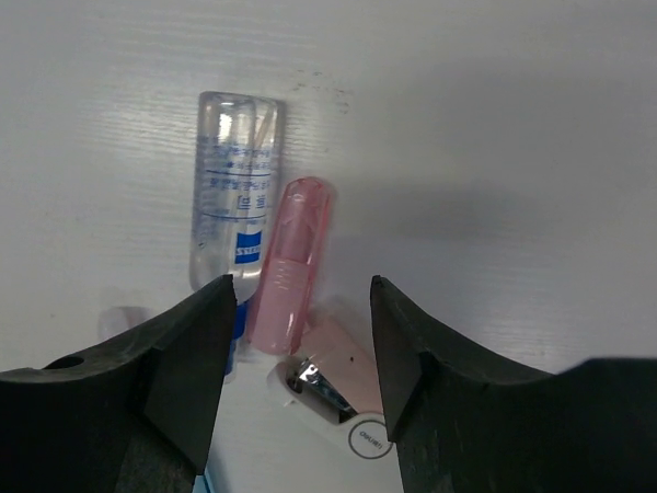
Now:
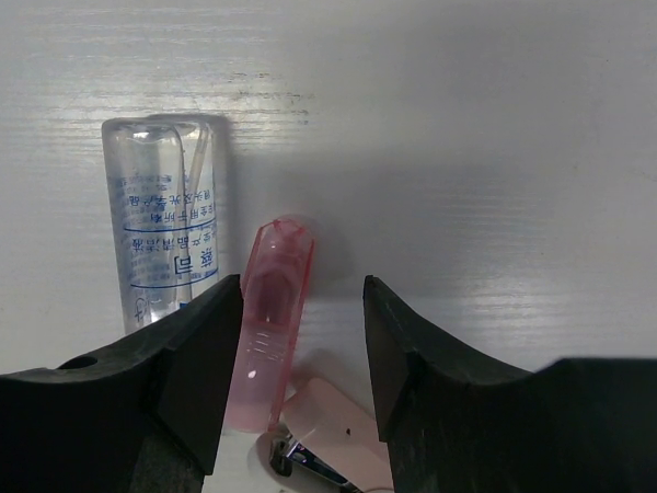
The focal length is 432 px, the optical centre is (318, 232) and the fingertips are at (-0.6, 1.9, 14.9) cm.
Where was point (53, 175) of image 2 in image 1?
[152, 130]
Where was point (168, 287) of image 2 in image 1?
[230, 218]
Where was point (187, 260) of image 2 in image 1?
[247, 200]
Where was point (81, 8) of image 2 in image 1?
[191, 13]
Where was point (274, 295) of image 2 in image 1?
[297, 236]
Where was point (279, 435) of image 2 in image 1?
[295, 363]
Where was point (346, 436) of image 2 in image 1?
[350, 363]
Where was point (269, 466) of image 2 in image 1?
[285, 382]
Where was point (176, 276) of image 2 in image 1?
[238, 211]
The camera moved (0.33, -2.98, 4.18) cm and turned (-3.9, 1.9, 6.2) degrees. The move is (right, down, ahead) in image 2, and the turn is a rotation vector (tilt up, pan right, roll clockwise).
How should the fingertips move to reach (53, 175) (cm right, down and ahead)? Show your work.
Match in image 1: (152, 130)
Lens distortion: small
Without the rotation = (152, 130) rotated by (3.9, -1.9, -6.2) degrees = (120, 117)
Parallax in x = 120 − 53 = 67 px
Pixels from centre = 120 − 318 = -198 px
Depth = (focal length × move right − pixels from centre × move ahead) / parallax = (432 × 0.33 − (-198) × 4.18) / 67 = (142.56 − (-827.64)) / 67 = 970.2 / 67 = 14.5 cm
Right of the camera = (x − centre x) × depth / focal length = (53 − 318) × 14.5 / 432 = -8.9 cm
Down from the camera = (y − centre y) × depth / focal length = (175 − 232) × 14.5 / 432 = -1.9 cm
Offset = (right, down, depth) − fingertips = (-8.9, -1.9, 14.5) − (-0.6, 1.9, 14.9) = (-8.3, -3.8, -0.4) cm
Between the fingers? no
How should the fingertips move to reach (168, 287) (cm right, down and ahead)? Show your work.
Match in image 1: (230, 218)
Lens distortion: small
Without the rotation = (230, 218) rotated by (3.9, -1.9, -6.2) degrees = (212, 199)
Parallax in y = 199 − 287 = -88 px
Pixels from centre = 199 − 232 = -33 px
Depth = (focal length × move down − pixels from centre × move ahead) / parallax = (432 × (-2.98) − (-33) × 4.18) / (-88) = (-1287.36 − (-137.94)) / (-88) = -1149.42 / (-88) = 13.1 cm
Right of the camera = (x − centre x) × depth / focal length = (168 − 318) × 13.1 / 432 = -4.5 cm
Down from the camera = (y − centre y) × depth / focal length = (287 − 232) × 13.1 / 432 = 1.7 cm
Offset = (right, down, depth) − fingertips = (-4.5, 1.7, 13.1) − (-0.6, 1.9, 14.9) = (-3.9, -0.2, -1.8) cm
Between the fingers? maybe
